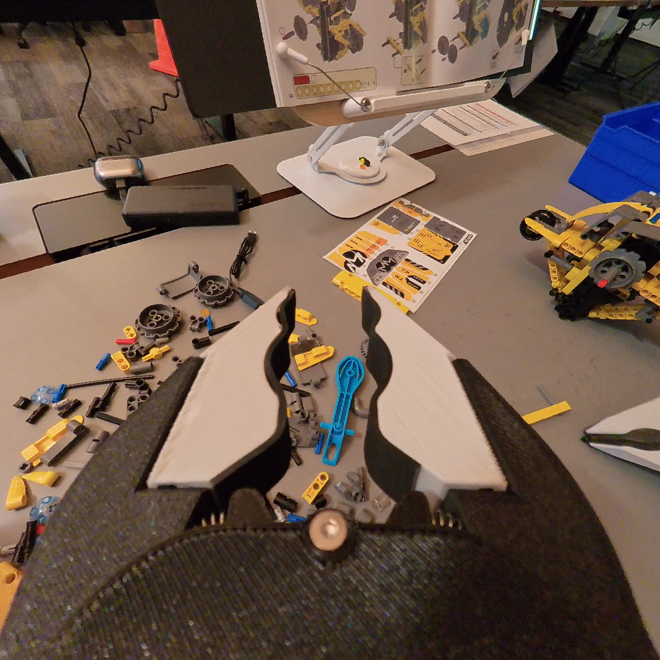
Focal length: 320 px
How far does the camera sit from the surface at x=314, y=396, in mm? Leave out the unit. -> 284
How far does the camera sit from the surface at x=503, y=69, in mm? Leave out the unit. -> 407
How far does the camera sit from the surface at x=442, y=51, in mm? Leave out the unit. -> 342
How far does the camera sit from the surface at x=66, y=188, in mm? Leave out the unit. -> 413
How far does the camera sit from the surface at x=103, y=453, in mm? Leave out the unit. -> 69
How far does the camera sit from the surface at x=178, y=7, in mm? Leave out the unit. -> 234
